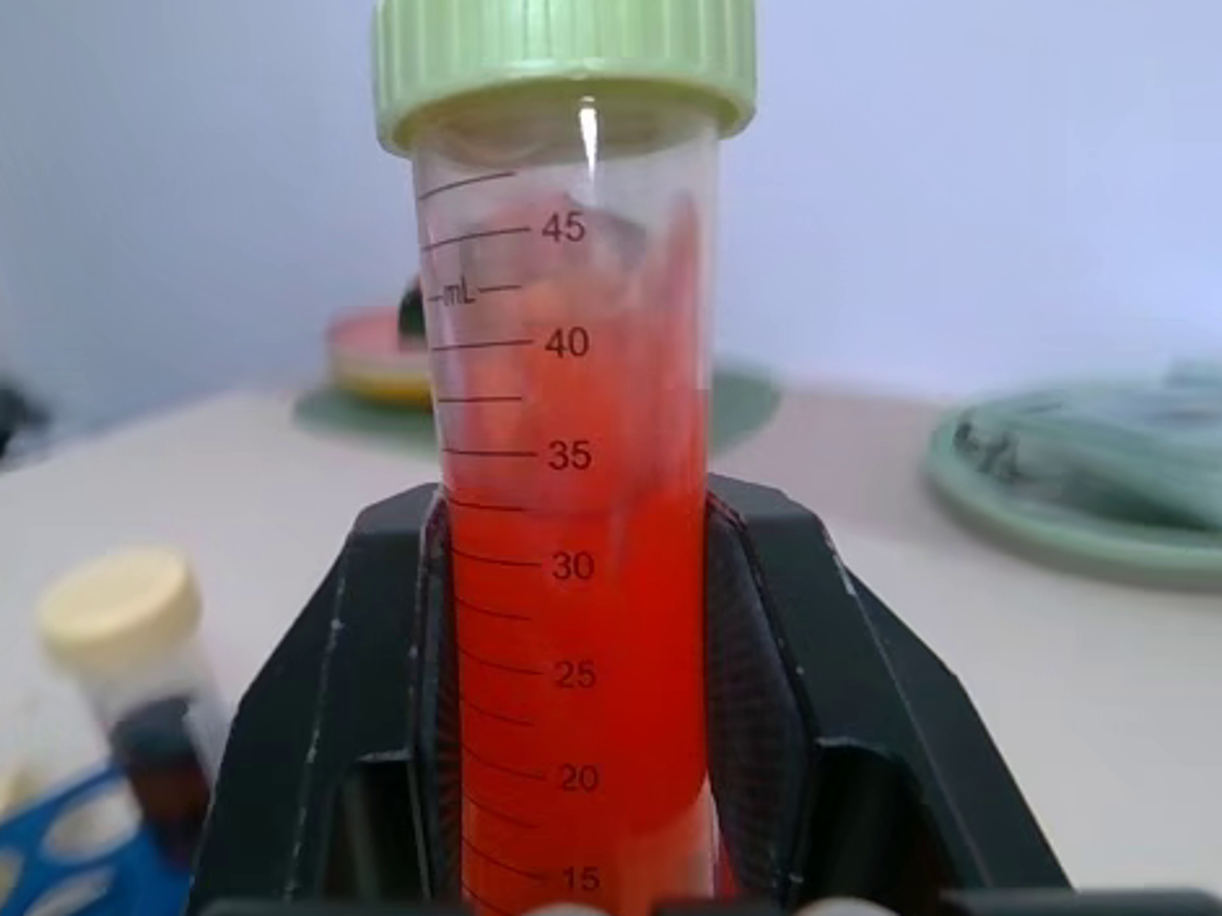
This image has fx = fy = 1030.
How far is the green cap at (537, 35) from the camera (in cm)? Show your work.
Real size ≈ 2.8 cm
Endpoints: (374, 45), (753, 24)
Size in the image = √((753 - 374)² + (45 - 24)²) = 380 px
Depth = focal length · real size / size in the image = 1030 · 2.8 / 380 = 7.6 cm
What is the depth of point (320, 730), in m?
0.066
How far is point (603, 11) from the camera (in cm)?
7.0
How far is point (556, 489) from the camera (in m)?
0.083
